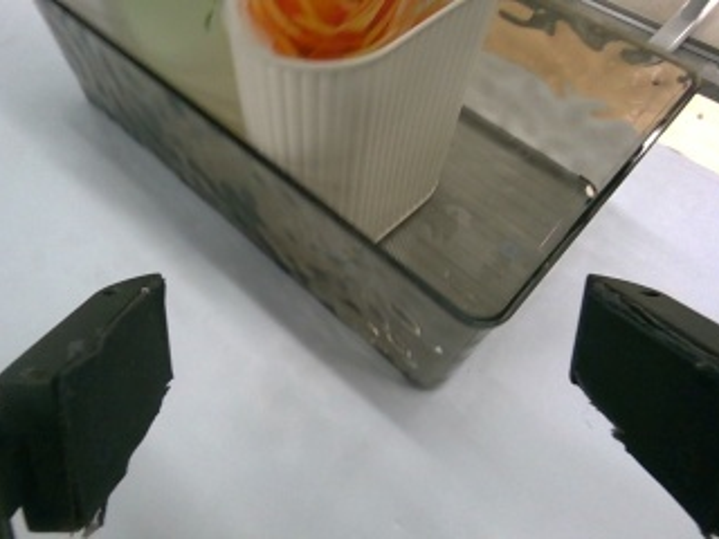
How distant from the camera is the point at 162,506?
0.586 ft

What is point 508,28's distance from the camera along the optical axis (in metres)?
0.239

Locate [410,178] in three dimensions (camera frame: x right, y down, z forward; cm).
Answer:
(2.1, -3.9, 21.1)

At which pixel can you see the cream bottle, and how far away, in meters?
(358, 124), 0.149 meters

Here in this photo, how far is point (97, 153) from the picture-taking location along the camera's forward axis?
255 millimetres

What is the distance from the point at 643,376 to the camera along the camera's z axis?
0.080m

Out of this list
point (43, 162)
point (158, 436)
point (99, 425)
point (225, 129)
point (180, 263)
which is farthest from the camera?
point (43, 162)

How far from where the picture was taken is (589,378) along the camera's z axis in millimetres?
93

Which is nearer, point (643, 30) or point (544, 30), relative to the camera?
point (544, 30)

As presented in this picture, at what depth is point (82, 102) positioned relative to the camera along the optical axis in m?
0.273

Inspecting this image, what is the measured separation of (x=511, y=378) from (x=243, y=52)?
0.539ft

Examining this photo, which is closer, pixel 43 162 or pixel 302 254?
pixel 302 254

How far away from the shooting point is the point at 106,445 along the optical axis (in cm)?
7.0

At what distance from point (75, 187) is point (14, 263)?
4.9cm

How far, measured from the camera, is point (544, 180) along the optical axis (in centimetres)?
26.4

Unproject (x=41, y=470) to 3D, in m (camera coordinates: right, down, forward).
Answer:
(-0.042, 0.027, 0.061)

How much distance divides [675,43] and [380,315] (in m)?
1.521

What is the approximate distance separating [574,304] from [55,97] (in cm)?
30.3
